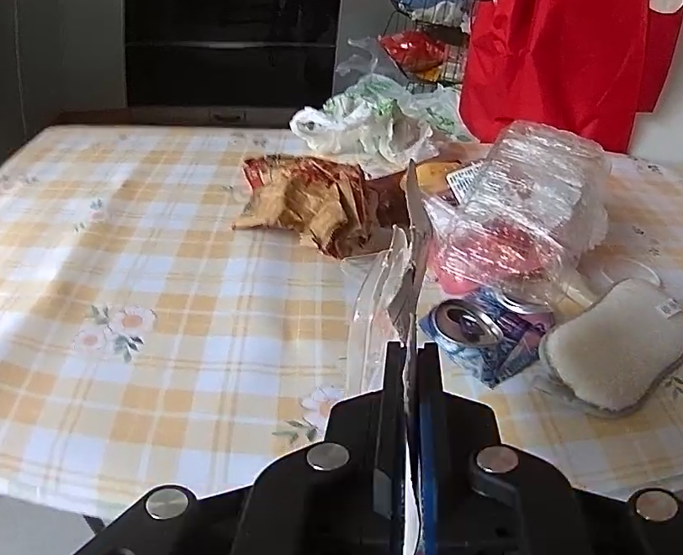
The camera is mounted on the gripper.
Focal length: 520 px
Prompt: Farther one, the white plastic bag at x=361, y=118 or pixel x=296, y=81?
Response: pixel x=296, y=81

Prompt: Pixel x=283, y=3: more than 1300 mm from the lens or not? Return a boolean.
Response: true

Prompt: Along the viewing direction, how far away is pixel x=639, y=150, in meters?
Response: 0.776 m

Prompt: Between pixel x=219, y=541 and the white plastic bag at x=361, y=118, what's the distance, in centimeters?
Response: 56.7 cm

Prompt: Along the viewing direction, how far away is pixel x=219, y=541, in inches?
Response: 2.9 in

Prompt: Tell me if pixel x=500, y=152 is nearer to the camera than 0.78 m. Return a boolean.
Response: true

